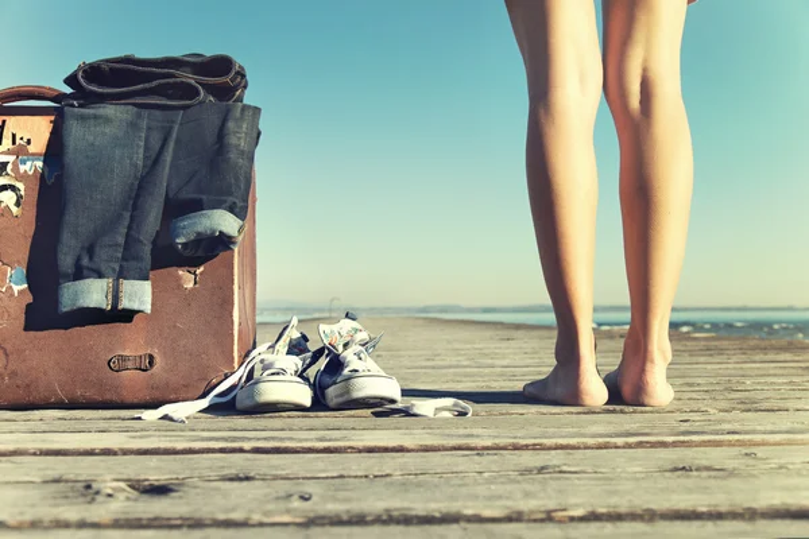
is the white sneaker @ 352,369 over 0.05 m wide
Write 1 for yes and 0 for no.
Answer:
1
is the blue denim jeans @ 140,192 over 0.9 m wide
Write 1 for yes and 0 for no.
Answer:
0
What's the range from the camera to the white sneaker @ 352,369 in metres?
Answer:
about 1.24 m
